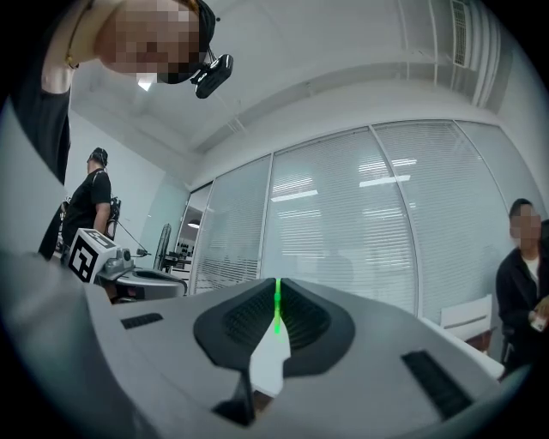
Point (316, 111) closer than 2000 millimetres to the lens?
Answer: Yes.
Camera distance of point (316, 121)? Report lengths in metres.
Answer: About 1.280 metres.
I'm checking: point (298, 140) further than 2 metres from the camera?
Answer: No.
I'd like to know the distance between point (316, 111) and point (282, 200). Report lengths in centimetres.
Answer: ~132.1 centimetres
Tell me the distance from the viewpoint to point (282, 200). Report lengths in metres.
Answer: I'd say 1.122 metres.
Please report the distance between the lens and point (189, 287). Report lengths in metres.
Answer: 1.279 metres from the camera.
